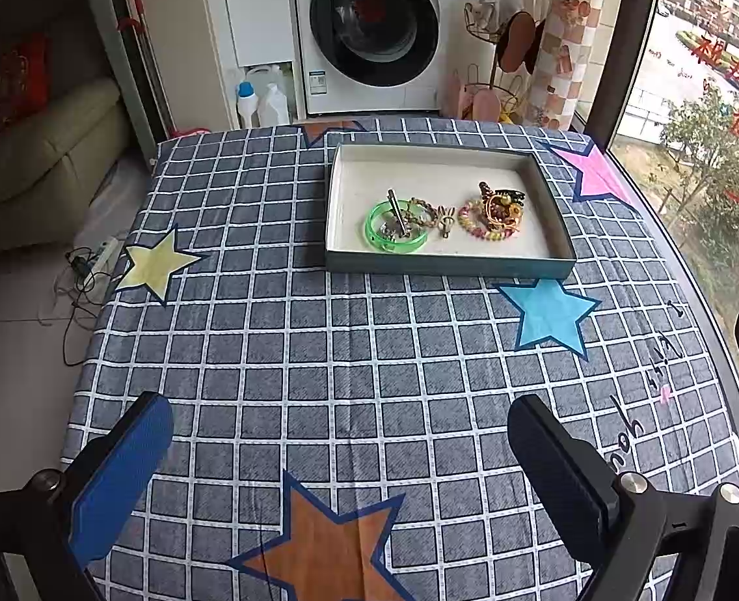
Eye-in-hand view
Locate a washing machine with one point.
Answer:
373,30
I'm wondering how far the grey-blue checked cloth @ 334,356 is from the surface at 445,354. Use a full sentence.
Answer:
The real-world distance between the surface at 445,354 and the grey-blue checked cloth @ 334,356 is approximately 4.6 inches.
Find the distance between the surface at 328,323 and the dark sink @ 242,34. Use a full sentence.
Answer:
I can't answer that: there isn't a dark sink in the photo.
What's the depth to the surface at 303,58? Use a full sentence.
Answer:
The camera sees the surface at 303,58 at a depth of 48.5 inches.
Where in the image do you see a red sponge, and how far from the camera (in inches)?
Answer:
The camera can't see the red sponge from here.
